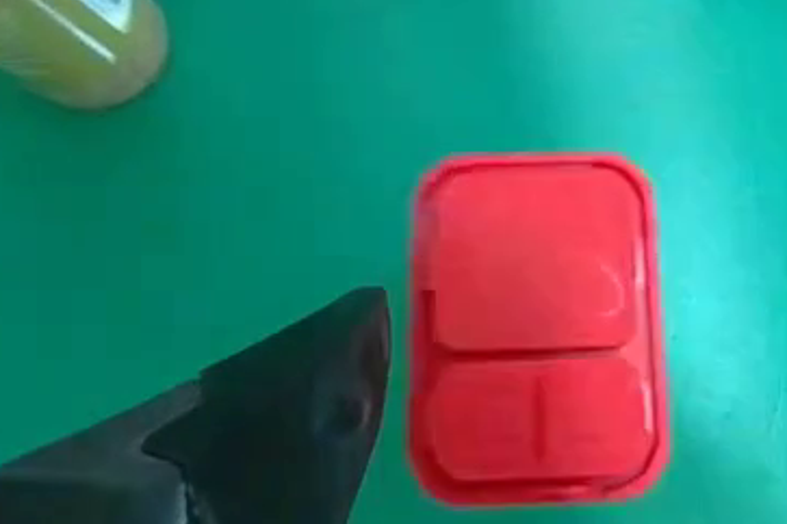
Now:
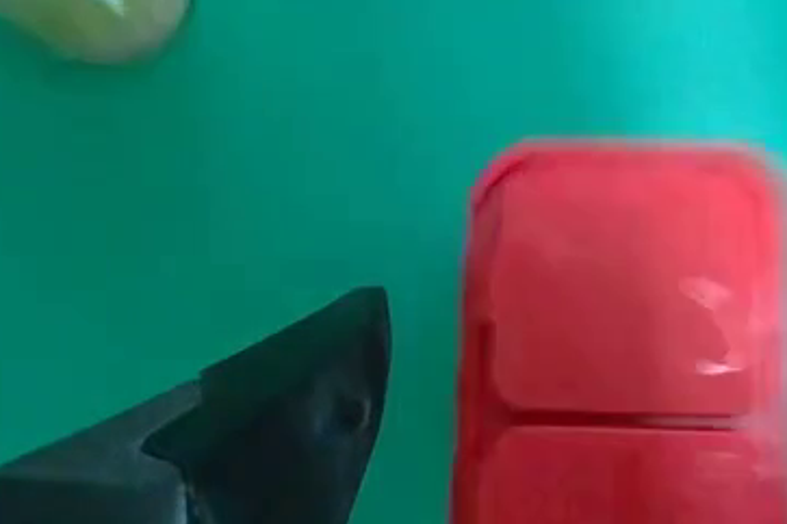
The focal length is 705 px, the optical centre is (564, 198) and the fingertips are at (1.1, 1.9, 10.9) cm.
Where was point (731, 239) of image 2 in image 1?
[617, 221]
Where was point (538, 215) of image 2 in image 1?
[468, 208]
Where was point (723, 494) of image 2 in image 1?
[607, 403]
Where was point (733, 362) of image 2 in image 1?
[615, 308]
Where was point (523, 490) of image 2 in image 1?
[462, 410]
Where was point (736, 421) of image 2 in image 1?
[617, 350]
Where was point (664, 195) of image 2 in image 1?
[564, 190]
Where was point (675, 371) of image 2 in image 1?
[573, 316]
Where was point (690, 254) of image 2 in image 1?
[585, 233]
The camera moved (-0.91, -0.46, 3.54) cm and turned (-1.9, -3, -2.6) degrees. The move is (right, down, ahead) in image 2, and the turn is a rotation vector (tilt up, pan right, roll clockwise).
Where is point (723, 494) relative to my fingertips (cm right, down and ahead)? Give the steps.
In image 1: (607, 403)
Lens distortion: small
Corrected for the turn = (607, 403) rotated by (1.9, 3, 2.6) degrees = (635, 381)
Disparity in y = 381 − 494 = -113 px
Pixels from centre = 381 − 198 = 183 px
Depth = (focal length × move down − pixels from centre × move ahead) / disparity = (705 × (-0.46) − 183 × 3.54) / (-113) = (-324.3 − 647.82) / (-113) = -972.12 / (-113) = 8.6 cm
Right of the camera = (x − centre x) × depth / focal length = (723 − 564) × 8.6 / 705 = 1.9 cm
Down from the camera = (y − centre y) × depth / focal length = (494 − 198) × 8.6 / 705 = 3.6 cm
Offset = (right, down, depth) − fingertips = (1.9, 3.6, 8.6) − (1.1, 1.9, 10.9) = (0.8, 1.7, -2.3) cm
Would closing now pinch that exact spot? maybe
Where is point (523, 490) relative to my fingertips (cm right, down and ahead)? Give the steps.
In image 1: (462, 410)
Lens distortion: small
Corrected for the turn = (462, 410) rotated by (1.9, 3, 2.6) degrees = (491, 380)
Disparity in y = 380 − 490 = -110 px
Pixels from centre = 380 − 198 = 182 px
Depth = (focal length × move down − pixels from centre × move ahead) / disparity = (705 × (-0.46) − 182 × 3.54) / (-110) = (-324.3 − 644.28) / (-110) = -968.58 / (-110) = 8.8 cm
Right of the camera = (x − centre x) × depth / focal length = (523 − 564) × 8.8 / 705 = -0.5 cm
Down from the camera = (y − centre y) × depth / focal length = (490 − 198) × 8.8 / 705 = 3.6 cm
Offset = (right, down, depth) − fingertips = (-0.5, 3.6, 8.8) − (1.1, 1.9, 10.9) = (-1.6, 1.7, -2.1) cm
Would closing now pinch that exact spot? maybe
